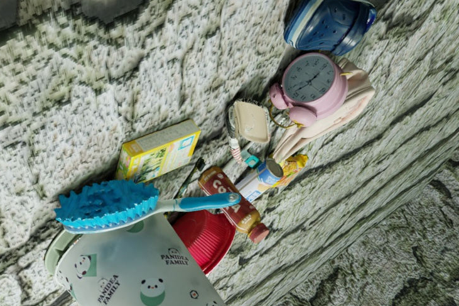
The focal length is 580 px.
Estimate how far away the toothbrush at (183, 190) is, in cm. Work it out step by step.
Edge pixels: (204, 159), (164, 215)
True size parallel to the image plane ≈ 13.7 cm
Size in pixels = √((204 - 164)² + (215 - 159)²) = 69 px
Distance from the camera = focal length × true size / size in pixels = 580 × 13.7 / 69 = 115.2 cm
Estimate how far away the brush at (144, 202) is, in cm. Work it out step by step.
Edge pixels: (62, 225), (237, 193)
True size parallel to the image plane ≈ 29.1 cm
Size in pixels = √((237 - 62)² + (225 - 193)²) = 178 px
Distance from the camera = focal length × true size / size in pixels = 580 × 29.1 / 178 = 94.8 cm
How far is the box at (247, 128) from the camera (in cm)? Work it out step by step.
Edge pixels: (240, 99), (249, 165)
True size parallel to the image plane ≈ 12.2 cm
Size in pixels = √((249 - 240)² + (165 - 99)²) = 67 px
Distance from the camera = focal length × true size / size in pixels = 580 × 12.2 / 67 = 105.6 cm
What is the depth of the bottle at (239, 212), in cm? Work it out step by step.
Edge pixels: (204, 170), (263, 239)
True size parallel to the image plane ≈ 18.1 cm
Size in pixels = √((263 - 204)² + (239 - 170)²) = 91 px
Distance from the camera = focal length × true size / size in pixels = 580 × 18.1 / 91 = 115.4 cm
